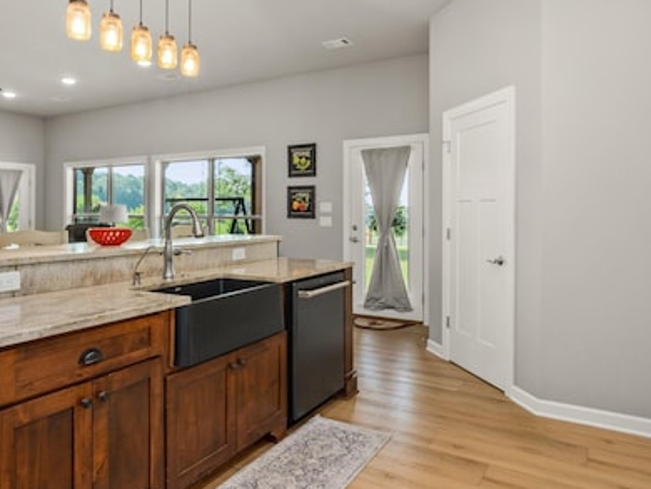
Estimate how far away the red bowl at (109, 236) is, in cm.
255.3
